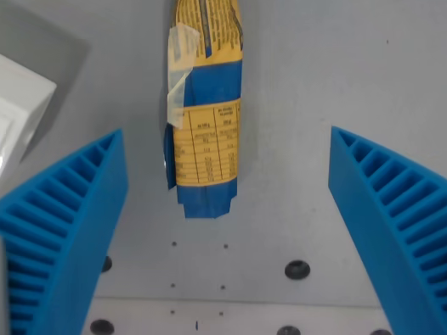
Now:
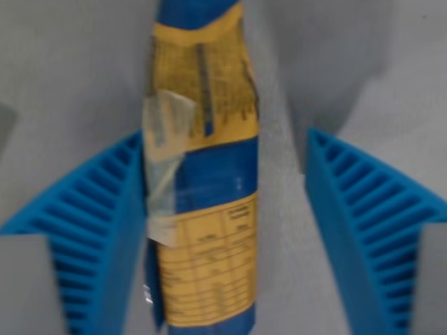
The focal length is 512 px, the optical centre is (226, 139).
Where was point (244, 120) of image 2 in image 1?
[232, 48]
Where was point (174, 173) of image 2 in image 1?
[185, 79]
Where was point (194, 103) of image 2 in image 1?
[199, 33]
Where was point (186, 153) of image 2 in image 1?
[194, 68]
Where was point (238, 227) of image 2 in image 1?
[224, 121]
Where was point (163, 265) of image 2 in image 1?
[176, 142]
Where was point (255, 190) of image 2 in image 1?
[238, 97]
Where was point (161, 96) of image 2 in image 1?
[179, 27]
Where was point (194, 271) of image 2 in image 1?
[193, 147]
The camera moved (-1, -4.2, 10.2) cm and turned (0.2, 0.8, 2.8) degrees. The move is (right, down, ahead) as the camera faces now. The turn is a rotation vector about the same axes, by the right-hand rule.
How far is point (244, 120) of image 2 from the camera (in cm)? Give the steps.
Same point in image 1: (232, 48)
Lens distortion: small
Without the rotation = (232, 48) rotated by (-0.2, -0.8, -2.8) degrees = (220, 50)
Shift in y = 50 - 120 = -70 px
Pixels from centre = 50 - 139 = -89 px
Depth = (focal length * move down - pixels from centre * move ahead) / shift = (512 * (-4.2) - (-89) * 10.2) / (-70) = (-2150.4 - (-907.8)) / (-70) = -1242.6 / (-70) = 17.8 cm
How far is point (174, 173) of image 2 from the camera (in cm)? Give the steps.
Same point in image 1: (185, 79)
Lens distortion: small
Without the rotation = (185, 79) rotated by (-0.2, -0.8, -2.8) degrees = (175, 83)
Shift in y = 83 - 173 = -90 px
Pixels from centre = 83 - 139 = -56 px
Depth = (focal length * move down - pixels from centre * move ahead) / shift = (512 * (-4.2) - (-56) * 10.2) / (-90) = (-2150.4 - (-571.2)) / (-90) = -1579.2 / (-90) = 17.5 cm
